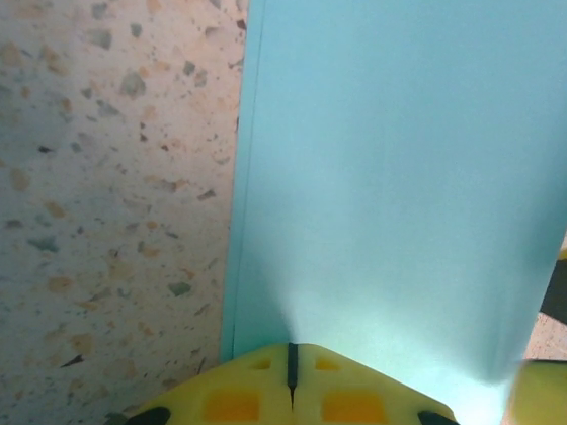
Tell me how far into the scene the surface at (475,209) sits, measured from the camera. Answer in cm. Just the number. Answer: 13.1
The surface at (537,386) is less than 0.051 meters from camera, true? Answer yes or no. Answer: No.
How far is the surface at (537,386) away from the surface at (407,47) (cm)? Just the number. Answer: 8.2
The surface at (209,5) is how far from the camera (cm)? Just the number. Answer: 6.1
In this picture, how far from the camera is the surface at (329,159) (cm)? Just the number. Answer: 8.4
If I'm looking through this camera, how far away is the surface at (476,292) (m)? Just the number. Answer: 0.150
